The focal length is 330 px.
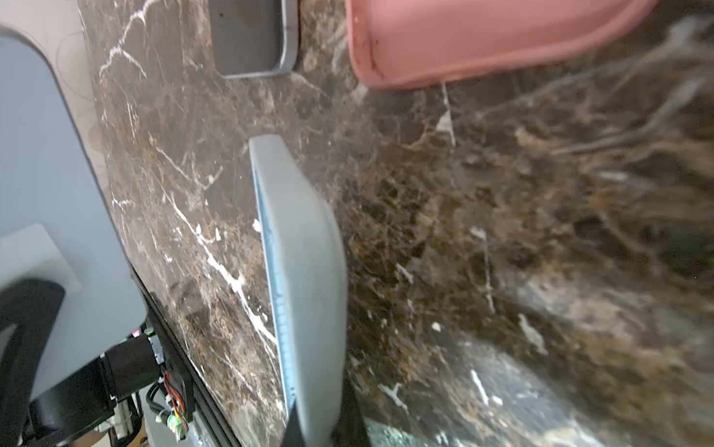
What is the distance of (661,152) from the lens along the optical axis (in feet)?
0.233

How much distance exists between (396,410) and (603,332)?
0.280 ft

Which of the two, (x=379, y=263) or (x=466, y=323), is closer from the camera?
(x=466, y=323)

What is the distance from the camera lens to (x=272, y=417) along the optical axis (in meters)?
0.232

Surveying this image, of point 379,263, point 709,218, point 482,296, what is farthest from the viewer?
point 379,263

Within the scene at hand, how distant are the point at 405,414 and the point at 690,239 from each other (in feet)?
0.348

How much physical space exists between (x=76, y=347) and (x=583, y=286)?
192mm

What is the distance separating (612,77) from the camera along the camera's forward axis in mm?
73

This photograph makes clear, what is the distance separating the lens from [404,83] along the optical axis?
9.9cm

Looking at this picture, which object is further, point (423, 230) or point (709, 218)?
point (423, 230)

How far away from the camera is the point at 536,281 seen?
92 mm

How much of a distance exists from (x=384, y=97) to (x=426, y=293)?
0.065 meters

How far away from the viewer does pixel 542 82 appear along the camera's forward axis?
8.1cm

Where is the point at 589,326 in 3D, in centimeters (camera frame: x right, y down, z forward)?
(5.6, 2.3, 8.7)

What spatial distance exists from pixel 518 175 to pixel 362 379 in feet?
0.352

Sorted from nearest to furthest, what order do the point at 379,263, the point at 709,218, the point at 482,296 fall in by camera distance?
the point at 709,218, the point at 482,296, the point at 379,263

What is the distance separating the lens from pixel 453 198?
103mm

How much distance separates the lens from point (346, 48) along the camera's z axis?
0.387ft

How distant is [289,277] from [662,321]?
0.080 metres

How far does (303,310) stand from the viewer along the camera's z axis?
57mm

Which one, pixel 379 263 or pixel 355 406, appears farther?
pixel 379 263

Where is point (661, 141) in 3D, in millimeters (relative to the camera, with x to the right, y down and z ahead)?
(60, -15, 71)

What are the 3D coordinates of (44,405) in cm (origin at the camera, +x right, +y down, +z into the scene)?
(-32.0, 17.4, 31.0)
